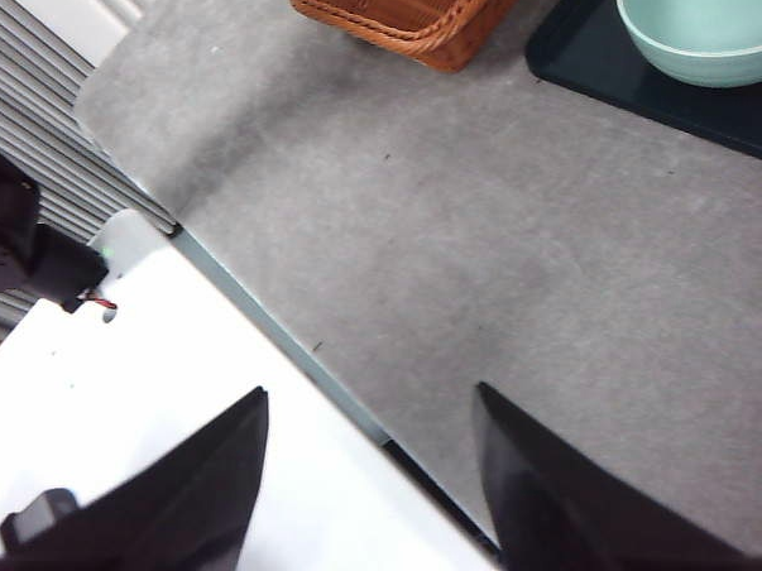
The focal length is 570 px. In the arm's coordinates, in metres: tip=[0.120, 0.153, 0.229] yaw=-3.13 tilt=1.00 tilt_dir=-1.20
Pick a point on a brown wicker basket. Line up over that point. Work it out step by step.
Brown wicker basket: at (440, 24)
Where the gripper would land: (575, 520)
Offset right in the picture: about -0.021 m
Offset up in the picture: about 0.299 m
Picture right, in the arm's axes = (cos(yaw), sin(yaw)) = (cos(-3.13), sin(-3.13)) = (-1.000, -0.012)
Picture up, in the arm's axes = (-sin(yaw), cos(yaw)) = (0.012, -1.000)
Move = offset right * picture right + offset up * picture up = -0.021 * (-1.000, -0.012) + 0.299 * (0.012, -1.000) = (0.025, -0.299) m
New position = tip + move = (0.120, 0.153) + (0.025, -0.299) = (0.145, -0.146) m
Length of the move = sqrt(0.025^2 + (-0.299)^2) = 0.300 m
Already lined up (within 0.02 m)? 0.300 >= 0.02, so no
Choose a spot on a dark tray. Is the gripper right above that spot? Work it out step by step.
Dark tray: at (580, 49)
Where the gripper would land: (575, 520)
Offset right in the picture: about 0.058 m
Offset up in the picture: about 0.298 m
Picture right, in the arm's axes = (cos(yaw), sin(yaw)) = (cos(-3.13), sin(-3.13)) = (-1.000, -0.012)
Picture up, in the arm's axes = (-sin(yaw), cos(yaw)) = (0.012, -1.000)
Move = offset right * picture right + offset up * picture up = 0.058 * (-1.000, -0.012) + 0.298 * (0.012, -1.000) = (-0.054, -0.299) m
New position = tip + move = (0.120, 0.153) + (-0.054, -0.299) = (0.066, -0.146) m
Length of the move = sqrt((-0.054)^2 + (-0.299)^2) = 0.304 m
Lined up (within 0.02 m)? 0.304 >= 0.02, so no
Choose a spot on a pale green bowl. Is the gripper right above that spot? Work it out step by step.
Pale green bowl: at (690, 15)
Where the gripper would land: (575, 520)
Offset right in the picture: about 0.125 m
Offset up in the picture: about 0.290 m
Picture right, in the arm's axes = (cos(yaw), sin(yaw)) = (cos(-3.13), sin(-3.13)) = (-1.000, -0.012)
Picture up, in the arm's axes = (-sin(yaw), cos(yaw)) = (0.012, -1.000)
Move = offset right * picture right + offset up * picture up = 0.125 * (-1.000, -0.012) + 0.290 * (0.012, -1.000) = (-0.122, -0.291) m
New position = tip + move = (0.120, 0.153) + (-0.122, -0.291) = (-0.002, -0.138) m
Length of the move = sqrt((-0.122)^2 + (-0.291)^2) = 0.316 m
Lined up (within 0.02 m)? 0.316 >= 0.02, so no
